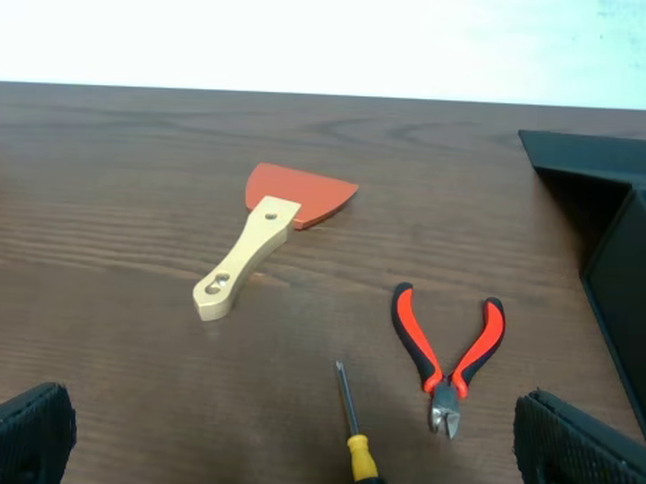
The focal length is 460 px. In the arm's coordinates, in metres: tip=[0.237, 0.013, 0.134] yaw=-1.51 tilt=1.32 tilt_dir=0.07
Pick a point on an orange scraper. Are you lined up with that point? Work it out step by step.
Orange scraper: at (295, 197)
Spot straight below the gripper: below the image
Error right in the image ~ -0.001 m
Error up in the image ~ 0.274 m
Image right, in the arm's axes = (cos(yaw), sin(yaw)) = (cos(-1.51), sin(-1.51)) = (0.061, -0.998)
Image up, in the arm's axes = (-sin(yaw), cos(yaw)) = (0.998, 0.061)
Move = error right * image right + error up * image up = -0.001 * (0.061, -0.998) + 0.274 * (0.998, 0.061) = (0.273, 0.018) m
Target = tip + move = (0.237, 0.013) + (0.273, 0.018) = (0.510, 0.031) m
Distance to move = sqrt(0.273**2 + 0.018**2) = 0.274 m
Lined up (within 0.02 m)? 0.274 >= 0.02, so no
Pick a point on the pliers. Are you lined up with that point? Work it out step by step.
Pliers: at (449, 389)
Spot straight below the gripper: below the image
Error right in the image ~ 0.087 m
Error up in the image ~ 0.092 m
Image right, in the arm's axes = (cos(yaw), sin(yaw)) = (cos(-1.51), sin(-1.51)) = (0.061, -0.998)
Image up, in the arm's axes = (-sin(yaw), cos(yaw)) = (0.998, 0.061)
Move = error right * image right + error up * image up = 0.087 * (0.061, -0.998) + 0.092 * (0.998, 0.061) = (0.097, -0.081) m
Target = tip + move = (0.237, 0.013) + (0.097, -0.081) = (0.334, -0.068) m
Distance to move = sqrt(0.097**2 + (-0.081)**2) = 0.126 m
Lined up (within 0.02 m)? 0.126 >= 0.02, so no
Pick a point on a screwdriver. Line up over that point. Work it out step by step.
Screwdriver: at (371, 481)
Spot straight below the gripper: below the image
Error right in the image ~ 0.036 m
Error up in the image ~ 0.040 m
Image right, in the arm's axes = (cos(yaw), sin(yaw)) = (cos(-1.51), sin(-1.51)) = (0.061, -0.998)
Image up, in the arm's axes = (-sin(yaw), cos(yaw)) = (0.998, 0.061)
Move = error right * image right + error up * image up = 0.036 * (0.061, -0.998) + 0.040 * (0.998, 0.061) = (0.042, -0.033) m
Target = tip + move = (0.237, 0.013) + (0.042, -0.033) = (0.279, -0.020) m
Distance to move = sqrt(0.042**2 + (-0.033)**2) = 0.053 m
Lined up to begin with (within 0.02 m)? 0.053 >= 0.02, so no
